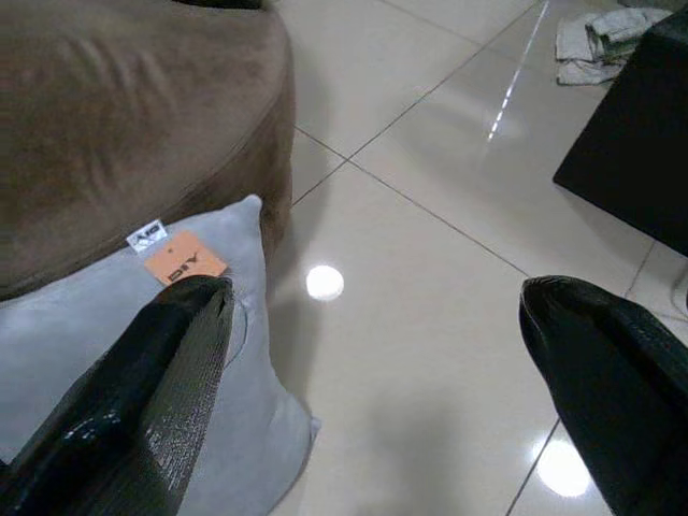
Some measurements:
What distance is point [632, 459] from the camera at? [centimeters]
roughly 7 cm
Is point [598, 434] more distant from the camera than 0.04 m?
yes
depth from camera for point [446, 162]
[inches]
roughly 35 in
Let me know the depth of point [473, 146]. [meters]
roughly 0.91 m
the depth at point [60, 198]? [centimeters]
roughly 34 cm
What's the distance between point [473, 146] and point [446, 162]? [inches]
roughly 3 in
